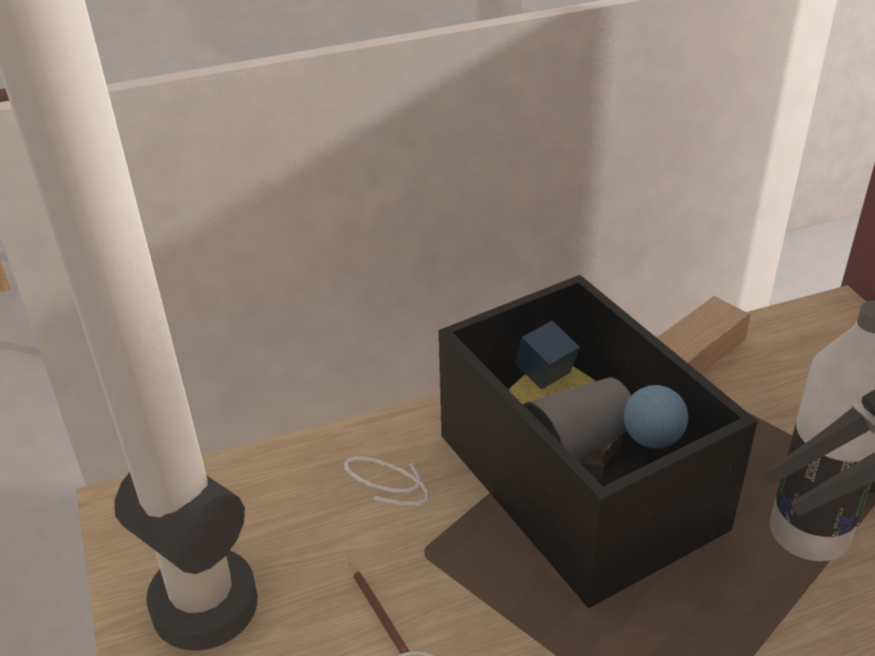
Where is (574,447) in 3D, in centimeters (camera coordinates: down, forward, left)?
(12.6, 109.8, -14.4)

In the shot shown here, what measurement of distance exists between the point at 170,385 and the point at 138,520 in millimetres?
173

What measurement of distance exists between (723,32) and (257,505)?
86.0cm

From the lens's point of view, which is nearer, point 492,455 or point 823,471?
point 823,471

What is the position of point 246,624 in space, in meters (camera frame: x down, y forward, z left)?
(0.307, 1.081, 0.198)

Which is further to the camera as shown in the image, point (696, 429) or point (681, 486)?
point (696, 429)

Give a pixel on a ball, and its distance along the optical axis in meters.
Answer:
(655, 416), 1.079 meters

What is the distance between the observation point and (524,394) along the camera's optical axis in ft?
3.95

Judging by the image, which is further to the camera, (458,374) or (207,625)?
(458,374)

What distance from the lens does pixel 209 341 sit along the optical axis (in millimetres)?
1398

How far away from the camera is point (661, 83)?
140.6cm

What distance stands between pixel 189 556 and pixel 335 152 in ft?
1.79

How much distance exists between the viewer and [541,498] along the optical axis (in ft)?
3.61

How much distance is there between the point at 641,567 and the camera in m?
1.10

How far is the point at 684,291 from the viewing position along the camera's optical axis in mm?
1663

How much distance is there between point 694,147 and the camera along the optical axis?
1492 mm

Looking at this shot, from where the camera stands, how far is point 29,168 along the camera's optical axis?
1171mm

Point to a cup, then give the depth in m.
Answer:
(584, 415), 1.108 m

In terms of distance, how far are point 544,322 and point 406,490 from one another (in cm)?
26.1
